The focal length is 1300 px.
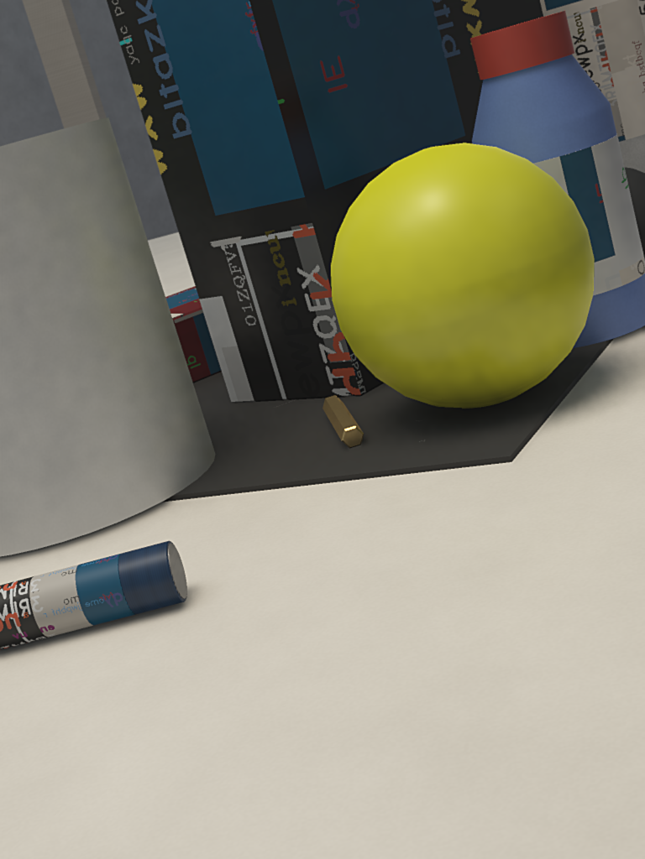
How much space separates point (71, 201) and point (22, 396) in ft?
0.18

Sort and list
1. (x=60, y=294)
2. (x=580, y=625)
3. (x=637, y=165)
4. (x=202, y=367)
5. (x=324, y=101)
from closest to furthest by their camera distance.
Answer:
(x=580, y=625)
(x=60, y=294)
(x=324, y=101)
(x=202, y=367)
(x=637, y=165)

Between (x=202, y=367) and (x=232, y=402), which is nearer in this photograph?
(x=232, y=402)

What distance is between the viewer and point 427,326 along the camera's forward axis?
337 mm

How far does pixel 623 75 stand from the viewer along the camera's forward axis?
0.56m

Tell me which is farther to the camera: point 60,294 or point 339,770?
point 60,294

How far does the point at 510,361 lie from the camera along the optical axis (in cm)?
34.3

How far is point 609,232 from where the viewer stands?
0.40 metres

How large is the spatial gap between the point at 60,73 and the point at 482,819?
236.1 centimetres

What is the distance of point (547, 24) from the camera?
1.278 feet

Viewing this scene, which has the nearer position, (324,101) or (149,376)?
(149,376)

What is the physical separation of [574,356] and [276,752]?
0.22 m

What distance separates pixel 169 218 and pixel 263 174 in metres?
4.06

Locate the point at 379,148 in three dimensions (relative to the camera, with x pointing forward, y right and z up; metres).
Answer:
(0.434, 0.019, 0.094)

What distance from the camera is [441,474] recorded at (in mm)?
331

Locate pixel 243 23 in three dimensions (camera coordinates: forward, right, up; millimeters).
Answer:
(398, -24, 125)

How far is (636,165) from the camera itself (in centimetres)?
56.4

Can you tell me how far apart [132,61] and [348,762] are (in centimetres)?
29.8

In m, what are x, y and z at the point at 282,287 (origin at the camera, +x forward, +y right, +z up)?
(0.430, -0.013, 0.047)

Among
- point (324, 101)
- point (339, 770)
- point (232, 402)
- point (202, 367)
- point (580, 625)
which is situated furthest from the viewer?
point (202, 367)

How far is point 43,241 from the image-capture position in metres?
0.35

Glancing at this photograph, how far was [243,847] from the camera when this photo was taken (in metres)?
0.19

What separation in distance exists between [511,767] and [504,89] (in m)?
0.26
